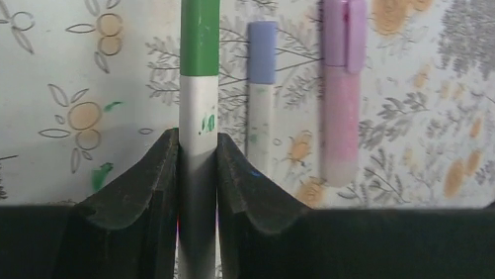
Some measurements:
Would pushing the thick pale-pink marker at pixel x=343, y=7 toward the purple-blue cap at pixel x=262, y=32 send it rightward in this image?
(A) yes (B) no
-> (B)
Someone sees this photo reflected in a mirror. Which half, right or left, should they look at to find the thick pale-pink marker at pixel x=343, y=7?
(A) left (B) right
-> (A)
